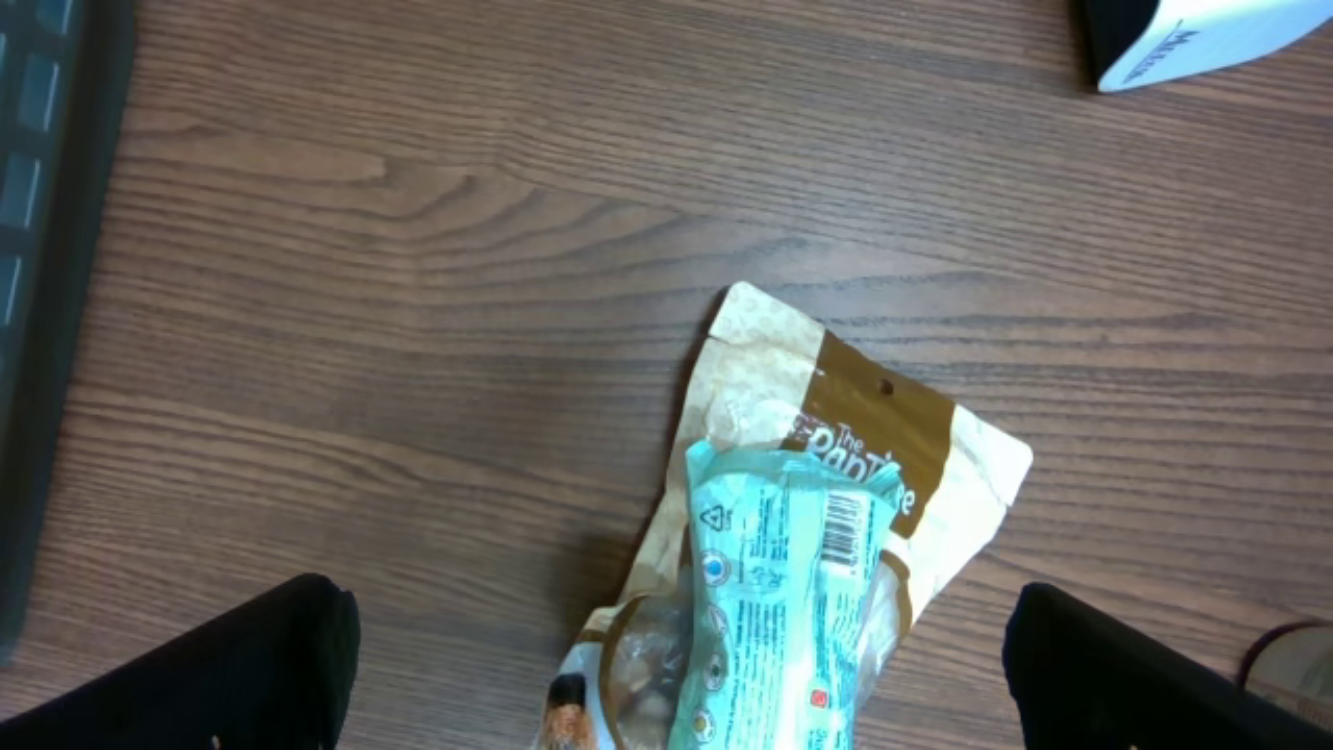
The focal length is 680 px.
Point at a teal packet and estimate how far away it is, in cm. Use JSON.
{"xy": [788, 521], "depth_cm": 24.3}
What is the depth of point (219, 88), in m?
0.30
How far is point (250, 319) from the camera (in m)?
0.30
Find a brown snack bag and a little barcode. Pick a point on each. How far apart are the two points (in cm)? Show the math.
Brown snack bag: at (788, 392), depth ≈ 26.2 cm
Little barcode: at (844, 521), depth ≈ 24.3 cm
Difference in the image plane ≈ 4.9 cm
Depth difference = 26.2 - 24.3 = 1.9 cm
Straight-line distance = sqrt(difference in the image plane^2 + depth difference^2) = sqrt(4.9^2 + 1.9^2) = 5.3 cm
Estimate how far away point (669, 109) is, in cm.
29.6
